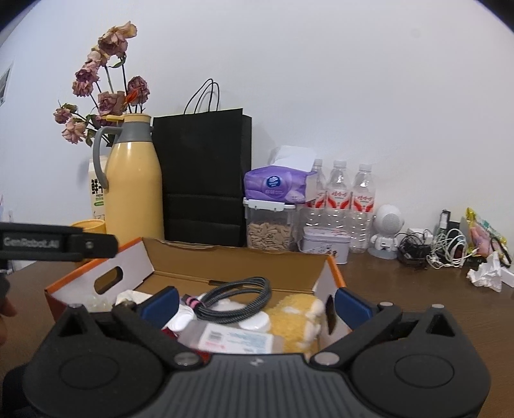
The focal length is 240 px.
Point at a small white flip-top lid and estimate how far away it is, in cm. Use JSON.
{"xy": [277, 206], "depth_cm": 48.0}
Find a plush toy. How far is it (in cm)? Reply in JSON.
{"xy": [295, 320], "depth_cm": 21.6}
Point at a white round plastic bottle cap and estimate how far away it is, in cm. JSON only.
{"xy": [259, 322], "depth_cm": 20.4}
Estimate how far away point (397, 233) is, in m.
0.549
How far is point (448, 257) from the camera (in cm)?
48.3
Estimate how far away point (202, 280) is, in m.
0.397
